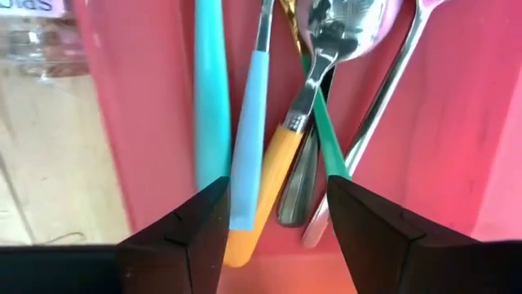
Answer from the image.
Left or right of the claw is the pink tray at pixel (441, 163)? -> right
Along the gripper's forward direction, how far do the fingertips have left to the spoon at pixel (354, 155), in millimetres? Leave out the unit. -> 35
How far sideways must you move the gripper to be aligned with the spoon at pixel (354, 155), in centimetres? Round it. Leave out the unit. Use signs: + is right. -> 4
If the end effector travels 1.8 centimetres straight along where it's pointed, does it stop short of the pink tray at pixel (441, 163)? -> Yes.
